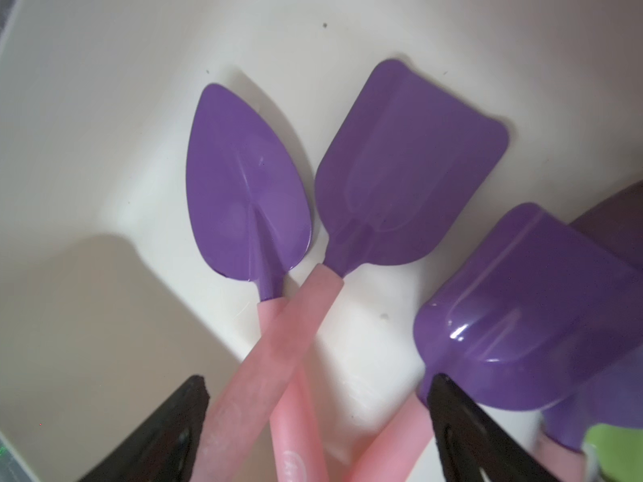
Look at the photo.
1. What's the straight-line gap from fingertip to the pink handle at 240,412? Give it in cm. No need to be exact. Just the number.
5
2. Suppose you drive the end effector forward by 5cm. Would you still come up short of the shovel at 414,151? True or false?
True
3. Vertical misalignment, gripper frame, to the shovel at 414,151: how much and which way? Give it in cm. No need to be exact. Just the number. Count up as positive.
+6
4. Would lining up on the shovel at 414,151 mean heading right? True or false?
True
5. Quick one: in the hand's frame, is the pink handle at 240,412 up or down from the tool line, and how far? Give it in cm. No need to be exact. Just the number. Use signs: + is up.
-3
